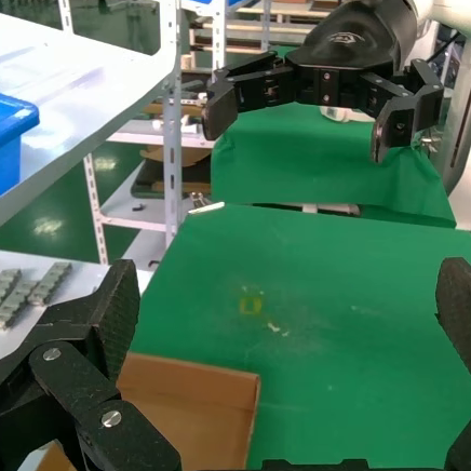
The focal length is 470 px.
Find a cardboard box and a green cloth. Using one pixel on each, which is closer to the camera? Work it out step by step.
Cardboard box: at (197, 399), depth ≈ 53.8 cm
Green cloth: at (292, 156), depth ≈ 136.4 cm
Comparison: 53.8 < 136.4
Closer to the camera: cardboard box
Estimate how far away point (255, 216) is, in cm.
88.3
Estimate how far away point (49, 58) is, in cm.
65.6
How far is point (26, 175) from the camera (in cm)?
39.1
